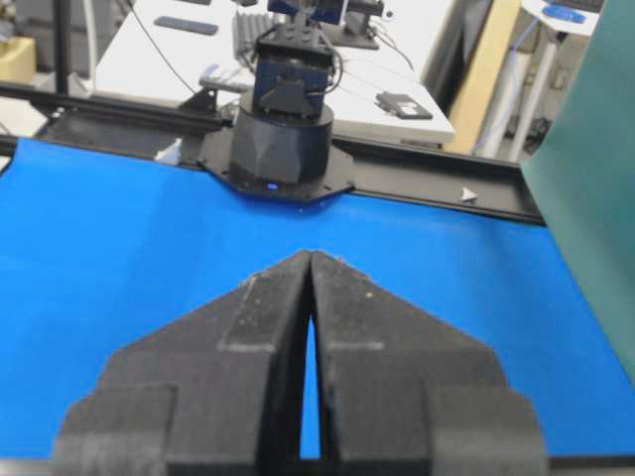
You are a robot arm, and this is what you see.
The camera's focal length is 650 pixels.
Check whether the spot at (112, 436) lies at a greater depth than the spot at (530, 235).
Nope
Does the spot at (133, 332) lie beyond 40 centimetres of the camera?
Yep
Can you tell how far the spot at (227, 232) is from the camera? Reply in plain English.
70.7 centimetres or so.
